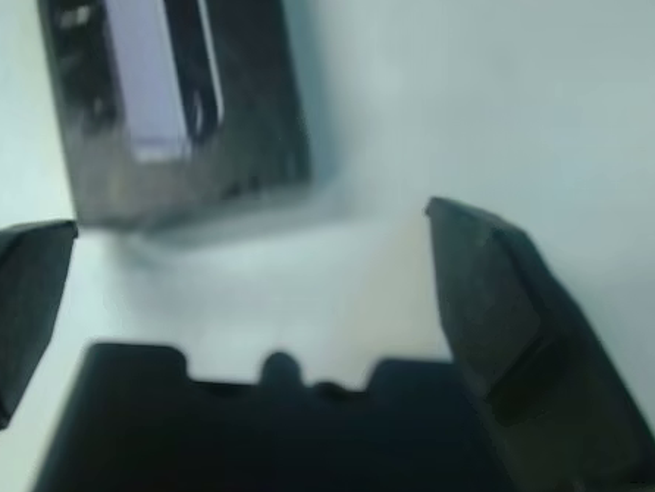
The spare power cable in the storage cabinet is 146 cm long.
(1) Along the viewing direction, how far away is the point located at (166, 62)? (Unit: meters) No need to be exact.
Solution: Roughly 0.10 meters.
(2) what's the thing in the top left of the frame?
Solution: dark rectangular object, looks like a cassette
(3) For the log: distance between pixel (406, 225) and pixel (77, 347)? (Unit: meters) No need to be exact.
Solution: Roughly 0.10 meters.
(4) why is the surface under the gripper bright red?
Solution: It isn't red, the surface is a pale whitish blue-grey.
(5) How far is pixel (116, 303) located from the point located at (166, 62)? (Unit: meters) No need to be exact.
Solution: Roughly 0.06 meters.
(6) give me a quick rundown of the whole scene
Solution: Blurry wrist-cam view looking onto a pale, mostly bare surface. A dark rectangular object with a light lavender strip sits at the upper left, partly cut off by the frame. Black gripper parts show along the bottom and at both sides.
(7) What's the depth to pixel (68, 360)? (Unit: meters) No need to be exact.
Solution: Roughly 0.11 meters.
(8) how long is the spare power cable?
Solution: 146 cm
